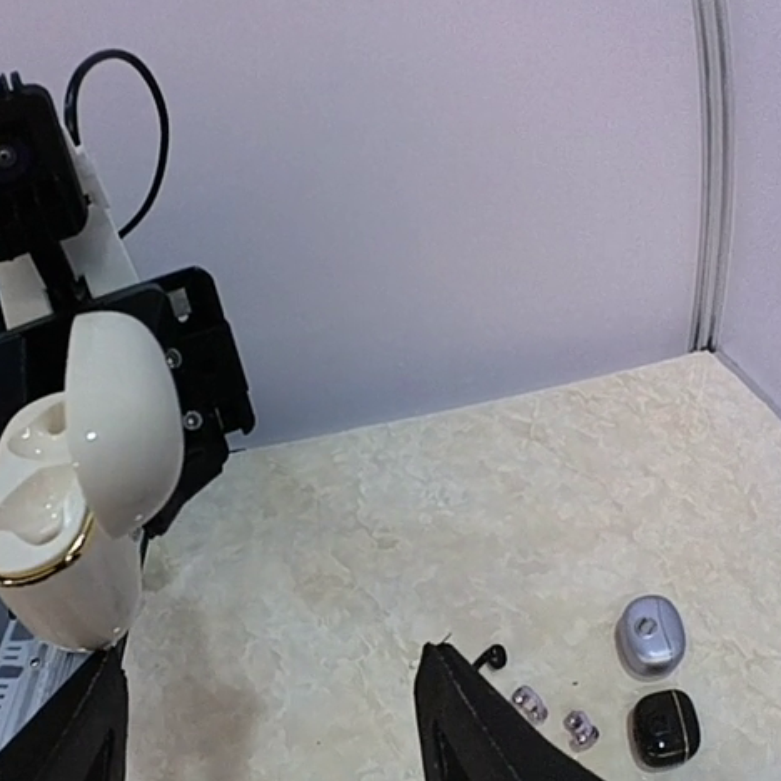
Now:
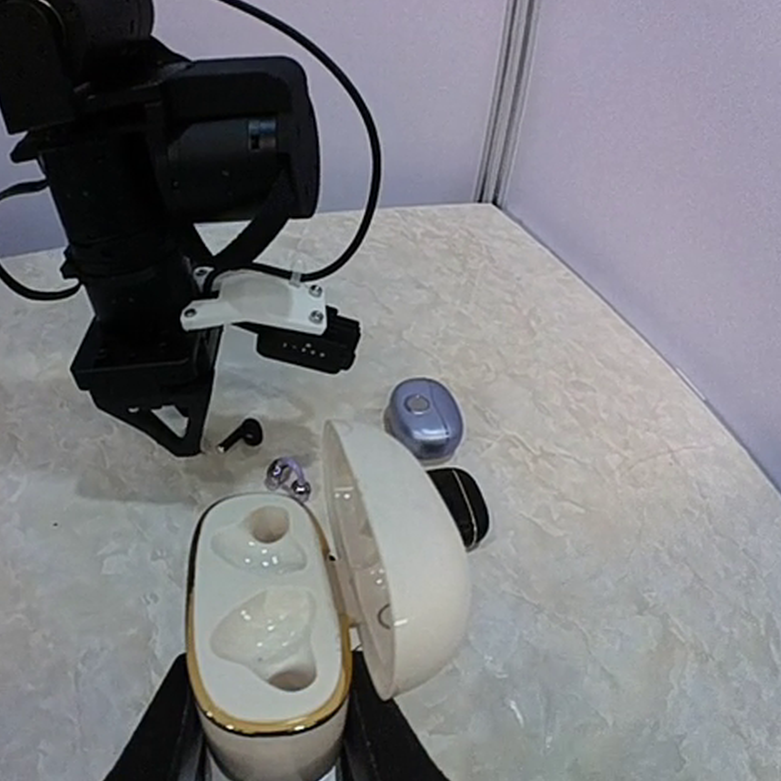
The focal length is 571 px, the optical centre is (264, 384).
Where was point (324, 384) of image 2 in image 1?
[562, 598]
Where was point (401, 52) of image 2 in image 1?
[610, 210]
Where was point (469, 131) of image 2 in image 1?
[681, 276]
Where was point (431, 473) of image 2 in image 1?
[653, 695]
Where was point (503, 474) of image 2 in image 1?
[718, 685]
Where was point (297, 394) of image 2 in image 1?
[537, 610]
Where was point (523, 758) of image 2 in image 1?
out of view
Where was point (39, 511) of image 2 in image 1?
[302, 729]
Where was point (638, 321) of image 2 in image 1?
out of view
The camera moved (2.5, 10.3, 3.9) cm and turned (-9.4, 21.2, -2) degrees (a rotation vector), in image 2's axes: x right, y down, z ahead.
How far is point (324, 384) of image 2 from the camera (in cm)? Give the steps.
In image 1: (562, 598)
Lens distortion: too large to triangulate
Estimated depth ≈ 42.4 cm
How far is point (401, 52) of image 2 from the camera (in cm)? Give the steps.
In image 1: (610, 210)
Lens distortion: too large to triangulate
Estimated depth ≈ 57.4 cm
